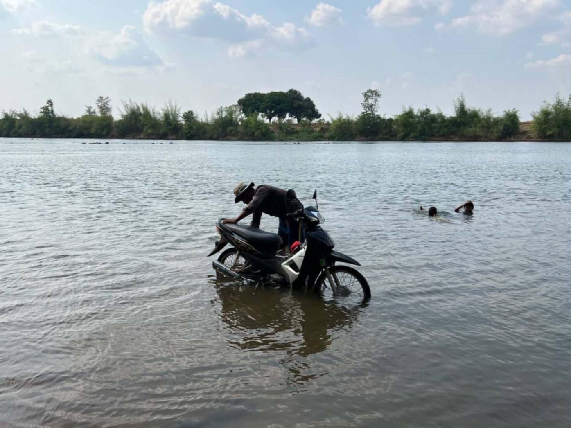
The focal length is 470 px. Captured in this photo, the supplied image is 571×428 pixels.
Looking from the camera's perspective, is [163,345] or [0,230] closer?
[163,345]

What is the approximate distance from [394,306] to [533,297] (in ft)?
6.66

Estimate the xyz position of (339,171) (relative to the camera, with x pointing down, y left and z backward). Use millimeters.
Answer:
(-2723, -3491, -30526)

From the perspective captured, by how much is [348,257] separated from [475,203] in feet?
37.3

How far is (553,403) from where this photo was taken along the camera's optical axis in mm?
4008

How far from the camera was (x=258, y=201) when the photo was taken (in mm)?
6878

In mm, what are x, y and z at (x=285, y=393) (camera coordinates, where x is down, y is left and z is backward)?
(1566, 5, -4130)

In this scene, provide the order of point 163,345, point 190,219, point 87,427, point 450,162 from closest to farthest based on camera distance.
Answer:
point 87,427 → point 163,345 → point 190,219 → point 450,162

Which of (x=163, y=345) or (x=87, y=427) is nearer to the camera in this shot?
(x=87, y=427)

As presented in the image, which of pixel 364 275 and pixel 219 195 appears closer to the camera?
pixel 364 275

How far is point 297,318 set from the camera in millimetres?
5854

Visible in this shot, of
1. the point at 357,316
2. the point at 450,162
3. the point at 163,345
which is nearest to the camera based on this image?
the point at 163,345

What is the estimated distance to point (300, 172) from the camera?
30.0 metres

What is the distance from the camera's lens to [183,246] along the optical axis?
9659 millimetres

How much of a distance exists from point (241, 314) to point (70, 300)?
234 cm

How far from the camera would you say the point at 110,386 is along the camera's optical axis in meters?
4.12

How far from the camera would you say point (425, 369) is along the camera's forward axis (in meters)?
4.58

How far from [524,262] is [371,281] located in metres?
3.14

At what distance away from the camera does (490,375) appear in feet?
14.6

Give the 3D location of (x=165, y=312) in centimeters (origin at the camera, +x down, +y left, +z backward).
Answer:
(125, 153, -597)

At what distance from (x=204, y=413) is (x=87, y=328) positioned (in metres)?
2.28

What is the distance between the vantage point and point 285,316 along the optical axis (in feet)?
19.5

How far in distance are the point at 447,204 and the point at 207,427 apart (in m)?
14.4
